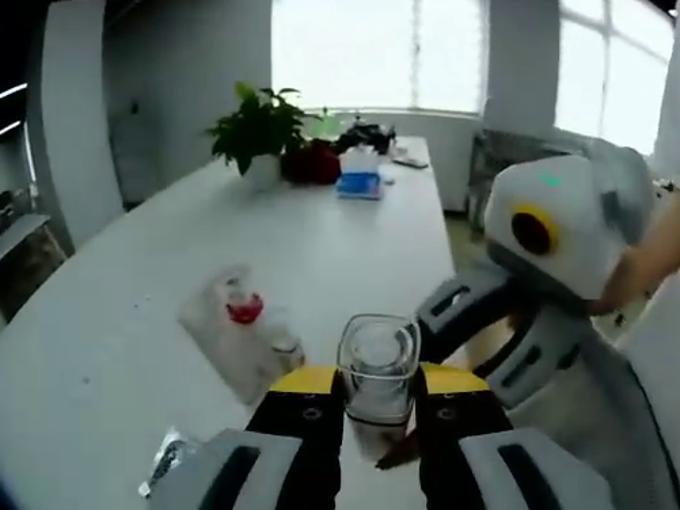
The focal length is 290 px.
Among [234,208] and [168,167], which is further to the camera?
[168,167]

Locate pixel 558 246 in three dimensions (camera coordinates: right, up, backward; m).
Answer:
(0.092, 0.003, -0.096)

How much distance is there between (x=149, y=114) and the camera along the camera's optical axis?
2.209 metres

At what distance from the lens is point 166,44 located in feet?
5.965

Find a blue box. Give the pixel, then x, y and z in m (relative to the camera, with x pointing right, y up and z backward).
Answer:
(360, 185), at (0.058, 0.202, -0.816)

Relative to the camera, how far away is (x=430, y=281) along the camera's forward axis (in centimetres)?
50.0

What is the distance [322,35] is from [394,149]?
1.314 meters

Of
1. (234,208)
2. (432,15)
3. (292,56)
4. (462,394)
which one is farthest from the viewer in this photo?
(292,56)

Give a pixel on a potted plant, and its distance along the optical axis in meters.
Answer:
(262, 128), 0.858 meters

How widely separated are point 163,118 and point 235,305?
9.607 ft

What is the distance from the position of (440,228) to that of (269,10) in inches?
90.89

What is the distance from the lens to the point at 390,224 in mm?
691

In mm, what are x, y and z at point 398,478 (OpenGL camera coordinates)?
(53, -235, -230)

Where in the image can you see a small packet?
(166, 459)

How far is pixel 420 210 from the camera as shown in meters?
0.751

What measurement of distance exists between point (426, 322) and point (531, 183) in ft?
0.302

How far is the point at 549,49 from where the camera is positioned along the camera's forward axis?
130.4cm

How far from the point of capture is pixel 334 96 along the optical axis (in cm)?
201.3

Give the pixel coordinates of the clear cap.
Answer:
[380,368]

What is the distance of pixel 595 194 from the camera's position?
0.081 meters

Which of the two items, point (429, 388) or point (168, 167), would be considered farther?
point (168, 167)
